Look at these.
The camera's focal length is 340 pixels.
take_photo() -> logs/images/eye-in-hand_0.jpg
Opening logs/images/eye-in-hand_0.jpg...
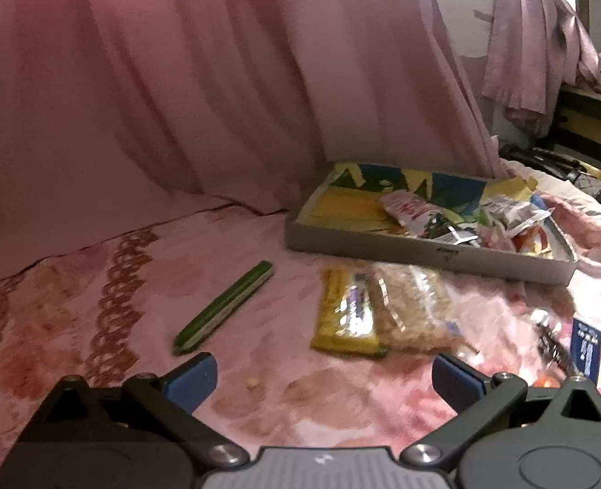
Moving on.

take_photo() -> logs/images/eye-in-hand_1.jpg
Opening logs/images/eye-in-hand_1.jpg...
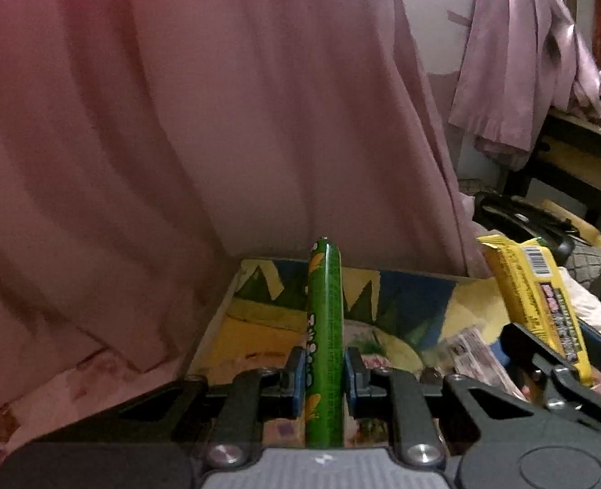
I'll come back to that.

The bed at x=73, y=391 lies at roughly 254 mm from the camera.
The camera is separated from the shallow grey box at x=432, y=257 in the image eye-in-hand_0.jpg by 347 mm.
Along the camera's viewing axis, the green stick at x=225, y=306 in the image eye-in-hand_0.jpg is 286 mm out.
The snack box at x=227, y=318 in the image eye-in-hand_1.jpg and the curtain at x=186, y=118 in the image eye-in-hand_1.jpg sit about 218 mm from each other.
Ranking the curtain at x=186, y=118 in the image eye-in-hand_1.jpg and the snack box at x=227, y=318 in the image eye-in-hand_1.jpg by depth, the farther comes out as the snack box.
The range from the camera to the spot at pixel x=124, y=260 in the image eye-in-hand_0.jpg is 353 mm.
